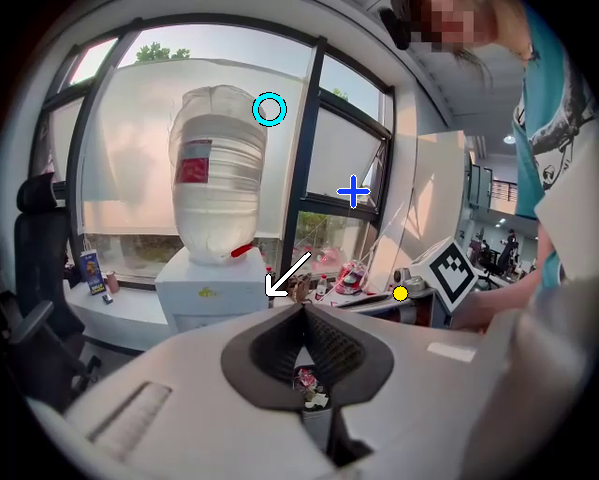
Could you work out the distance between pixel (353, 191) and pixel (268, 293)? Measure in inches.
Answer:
45.1
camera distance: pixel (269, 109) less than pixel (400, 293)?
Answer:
no
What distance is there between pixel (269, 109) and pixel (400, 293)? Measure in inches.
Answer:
44.2
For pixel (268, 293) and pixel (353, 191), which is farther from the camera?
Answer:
pixel (353, 191)
